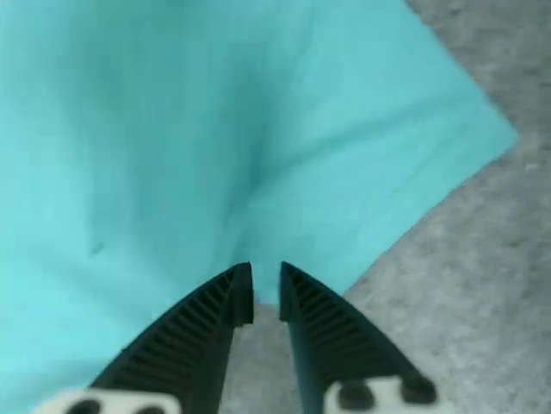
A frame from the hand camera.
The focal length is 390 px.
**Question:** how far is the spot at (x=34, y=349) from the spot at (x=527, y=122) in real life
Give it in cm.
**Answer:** Close to 25 centimetres.

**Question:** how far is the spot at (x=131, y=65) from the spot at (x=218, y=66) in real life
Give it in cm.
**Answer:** Close to 4 centimetres.

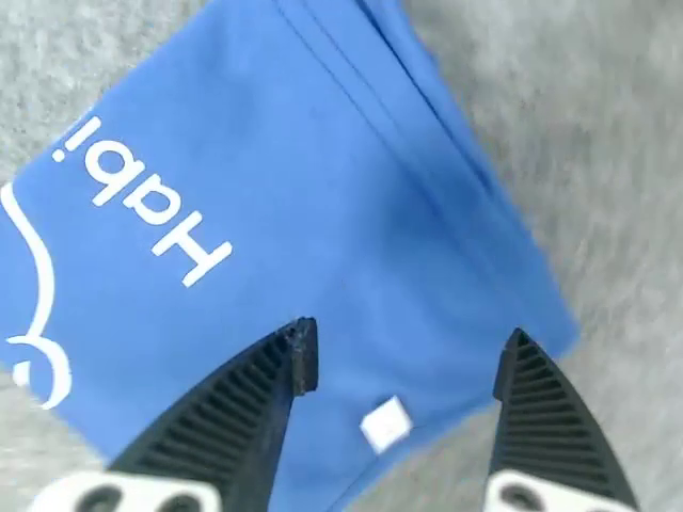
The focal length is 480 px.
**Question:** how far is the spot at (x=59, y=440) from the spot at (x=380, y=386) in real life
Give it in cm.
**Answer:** Close to 13 centimetres.

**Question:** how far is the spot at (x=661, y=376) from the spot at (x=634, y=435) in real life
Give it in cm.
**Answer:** Close to 3 centimetres.

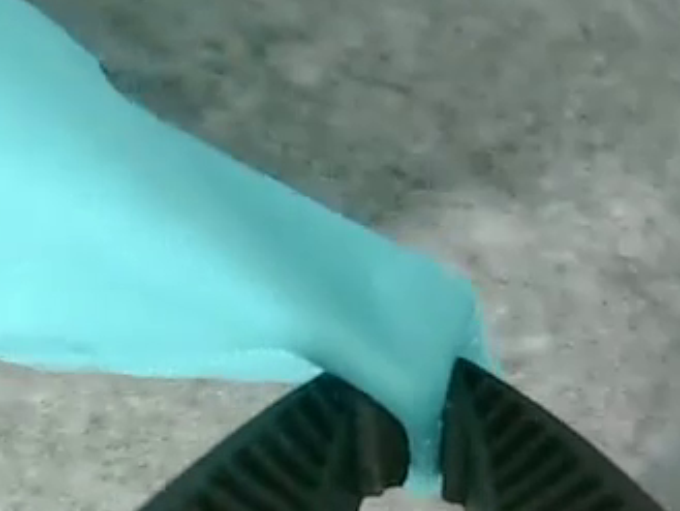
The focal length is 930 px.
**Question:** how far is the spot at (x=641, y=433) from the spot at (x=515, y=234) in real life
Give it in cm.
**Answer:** Close to 6 centimetres.

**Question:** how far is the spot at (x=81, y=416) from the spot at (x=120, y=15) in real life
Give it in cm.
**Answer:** Close to 9 centimetres.

